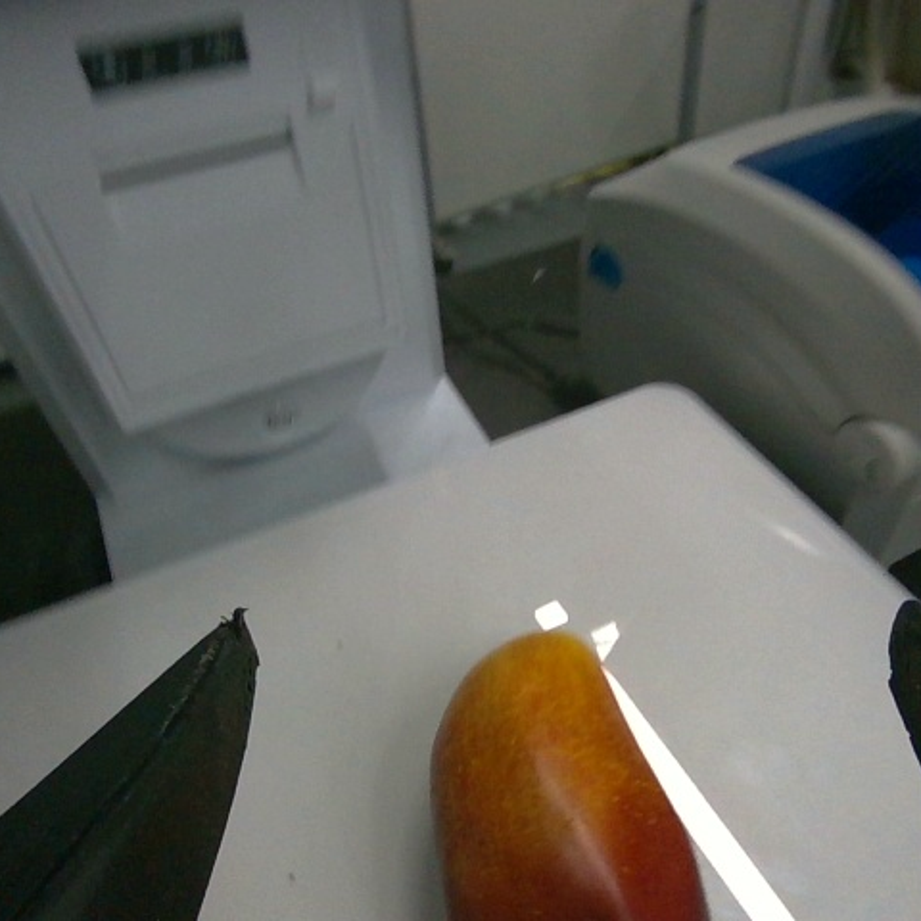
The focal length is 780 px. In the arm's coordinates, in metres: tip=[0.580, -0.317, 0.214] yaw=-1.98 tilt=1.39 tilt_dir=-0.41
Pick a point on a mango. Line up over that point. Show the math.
Mango: at (555, 820)
Where the gripper would land: (563, 907)
Error right in the picture: about 0.000 m
Error up in the picture: about 0.017 m
Picture right, in the arm's axes = (cos(yaw), sin(yaw)) = (cos(-1.98), sin(-1.98)) = (-0.398, -0.917)
Picture up, in the arm's axes = (-sin(yaw), cos(yaw)) = (0.917, -0.398)
Move = error right * picture right + error up * picture up = 0.000 * (-0.398, -0.917) + 0.017 * (0.917, -0.398) = (0.016, -0.007) m
New position = tip + move = (0.580, -0.317) + (0.016, -0.007) = (0.596, -0.324) m
Length of the move = sqrt(0.016^2 + (-0.007)^2) = 0.017 m
Lined up before the move (within 0.02 m)? 0.017 < 0.02, so yes
